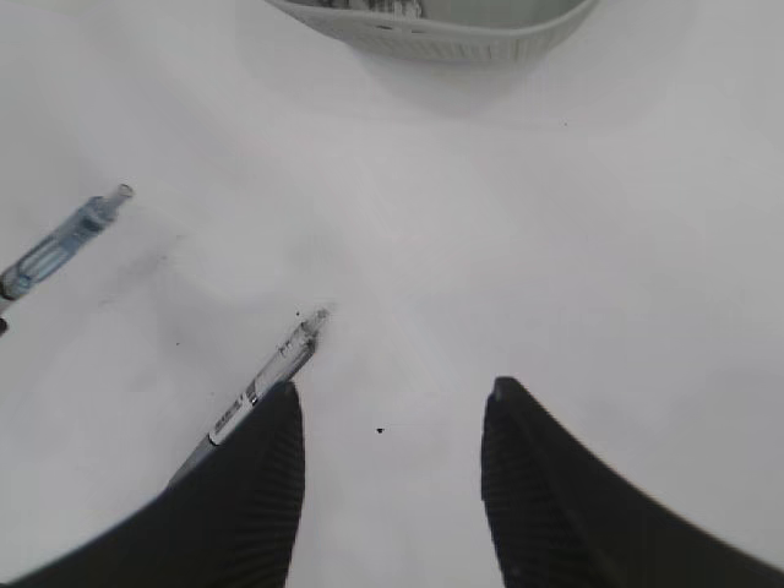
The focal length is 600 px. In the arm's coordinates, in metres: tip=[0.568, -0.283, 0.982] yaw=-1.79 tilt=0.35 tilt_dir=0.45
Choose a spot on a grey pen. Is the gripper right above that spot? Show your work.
Grey pen: at (298, 349)
Going straight down, the gripper lands at: (463, 263)
Error right in the picture ~ -0.087 m
Error up in the picture ~ -0.048 m
Picture right, in the arm's axes = (cos(yaw), sin(yaw)) = (cos(-1.79), sin(-1.79)) = (-0.217, -0.976)
Picture up, in the arm's axes = (-sin(yaw), cos(yaw)) = (0.976, -0.217)
Move = error right * picture right + error up * picture up = -0.087 * (-0.217, -0.976) + (-0.048) * (0.976, -0.217) = (-0.028, 0.095) m
Target = tip + move = (0.568, -0.283) + (-0.028, 0.095) = (0.540, -0.188) m
Distance to move = sqrt((-0.028)**2 + 0.095**2) = 0.099 m
Lined up (within 0.02 m)? 0.099 >= 0.02, so no
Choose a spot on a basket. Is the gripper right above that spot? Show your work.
Basket: at (382, 33)
Going straight down, the gripper lands at: (463, 263)
Error right in the picture ~ -0.028 m
Error up in the picture ~ 0.098 m
Picture right, in the arm's axes = (cos(yaw), sin(yaw)) = (cos(-1.79), sin(-1.79)) = (-0.217, -0.976)
Picture up, in the arm's axes = (-sin(yaw), cos(yaw)) = (0.976, -0.217)
Move = error right * picture right + error up * picture up = -0.028 * (-0.217, -0.976) + 0.098 * (0.976, -0.217) = (0.102, 0.006) m
Target = tip + move = (0.568, -0.283) + (0.102, 0.006) = (0.670, -0.277) m
Distance to move = sqrt(0.102**2 + 0.006**2) = 0.102 m
Lined up (within 0.02 m)? 0.102 >= 0.02, so no
